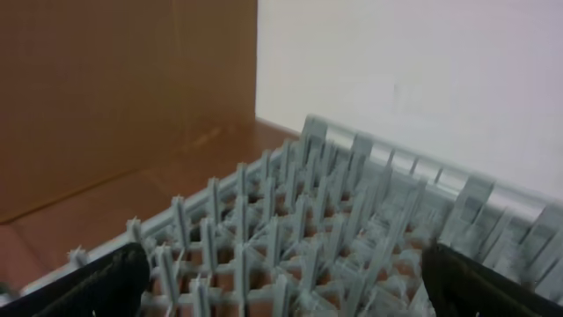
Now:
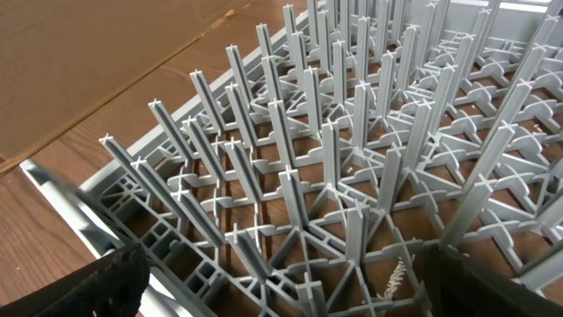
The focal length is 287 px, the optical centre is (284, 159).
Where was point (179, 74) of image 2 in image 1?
[152, 181]
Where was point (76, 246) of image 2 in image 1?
out of view
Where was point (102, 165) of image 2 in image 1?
[51, 263]
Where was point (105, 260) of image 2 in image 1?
on the gripper
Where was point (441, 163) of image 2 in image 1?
out of view
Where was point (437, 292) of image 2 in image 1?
on the gripper
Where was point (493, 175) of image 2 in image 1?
out of view
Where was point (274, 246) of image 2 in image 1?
out of view
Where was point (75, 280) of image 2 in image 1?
on the gripper
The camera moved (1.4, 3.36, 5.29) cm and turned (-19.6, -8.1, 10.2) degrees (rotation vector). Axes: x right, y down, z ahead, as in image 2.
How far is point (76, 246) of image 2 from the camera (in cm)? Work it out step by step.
In image 1: out of view, so can't triangulate
Depth ≈ 28.7 cm
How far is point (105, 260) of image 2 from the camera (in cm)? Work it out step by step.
In image 1: it moves with the camera, so can't triangulate
Depth ≈ 7.8 cm
